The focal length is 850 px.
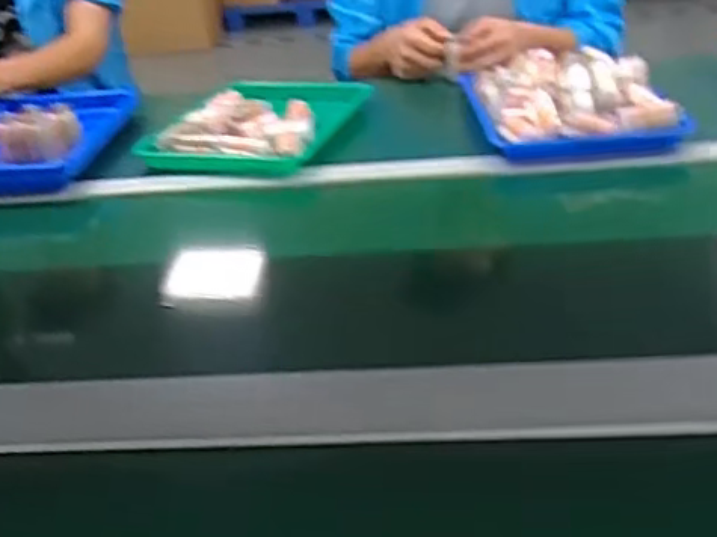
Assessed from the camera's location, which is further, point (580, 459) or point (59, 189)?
point (59, 189)

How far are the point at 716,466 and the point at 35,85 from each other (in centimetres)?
127.7

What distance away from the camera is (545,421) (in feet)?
2.586

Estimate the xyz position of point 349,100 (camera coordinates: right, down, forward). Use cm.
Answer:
(-1.4, -26.3, 132.6)

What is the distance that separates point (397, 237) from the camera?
2.132 m

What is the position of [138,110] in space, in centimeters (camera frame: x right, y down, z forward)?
(-36.7, -26.3, 139.8)

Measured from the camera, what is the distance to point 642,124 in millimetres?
1073

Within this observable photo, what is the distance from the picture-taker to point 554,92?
3.649ft

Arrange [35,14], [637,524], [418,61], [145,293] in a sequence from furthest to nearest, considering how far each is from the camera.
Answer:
[145,293] → [35,14] → [418,61] → [637,524]

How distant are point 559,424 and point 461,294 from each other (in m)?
1.263

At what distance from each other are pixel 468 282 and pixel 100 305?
2.761 feet

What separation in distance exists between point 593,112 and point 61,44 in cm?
97.3

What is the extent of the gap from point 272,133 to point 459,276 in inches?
37.02

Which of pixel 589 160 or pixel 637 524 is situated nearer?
pixel 637 524

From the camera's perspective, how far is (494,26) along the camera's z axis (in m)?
1.414

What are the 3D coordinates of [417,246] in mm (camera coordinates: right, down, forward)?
(146, -55, 2122)

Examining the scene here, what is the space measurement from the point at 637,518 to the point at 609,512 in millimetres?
24

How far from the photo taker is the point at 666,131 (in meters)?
1.073

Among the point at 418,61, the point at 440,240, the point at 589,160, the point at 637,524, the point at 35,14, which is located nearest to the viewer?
the point at 637,524

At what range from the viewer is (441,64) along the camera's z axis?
143.8 centimetres

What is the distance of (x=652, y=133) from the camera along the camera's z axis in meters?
1.076

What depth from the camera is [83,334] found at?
65.57 inches

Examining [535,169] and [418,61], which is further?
[418,61]
